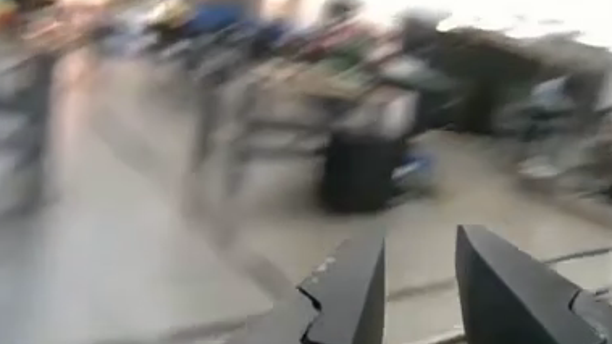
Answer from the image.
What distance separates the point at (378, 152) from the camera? Approximately 139.3 inches.
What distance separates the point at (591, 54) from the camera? Approximately 173.7 inches.
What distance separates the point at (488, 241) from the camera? Approximately 3.6 inches.
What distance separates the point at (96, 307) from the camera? Approximately 82.0 inches.
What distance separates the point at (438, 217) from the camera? Approximately 153.8 inches.
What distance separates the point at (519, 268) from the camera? Approximately 3.1 inches.
